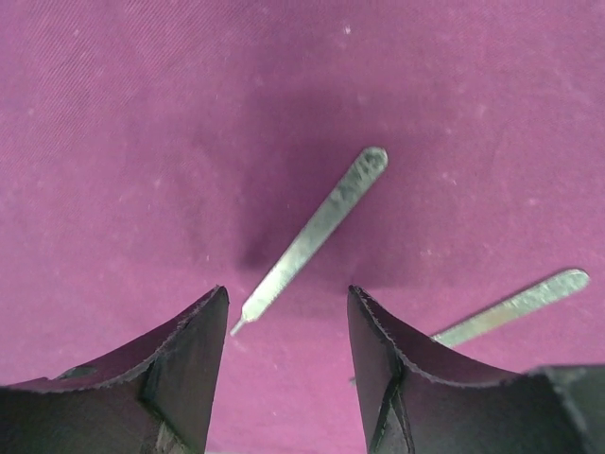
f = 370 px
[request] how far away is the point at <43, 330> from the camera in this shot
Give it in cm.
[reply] 22.0
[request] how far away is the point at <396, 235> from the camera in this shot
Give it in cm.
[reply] 13.3
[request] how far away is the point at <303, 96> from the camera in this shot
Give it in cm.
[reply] 10.7
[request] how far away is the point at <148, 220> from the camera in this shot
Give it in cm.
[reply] 14.8
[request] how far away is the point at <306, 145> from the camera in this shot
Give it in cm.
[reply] 11.6
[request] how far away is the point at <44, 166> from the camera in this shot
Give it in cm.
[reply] 13.9
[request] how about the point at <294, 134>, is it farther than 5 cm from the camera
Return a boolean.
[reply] true
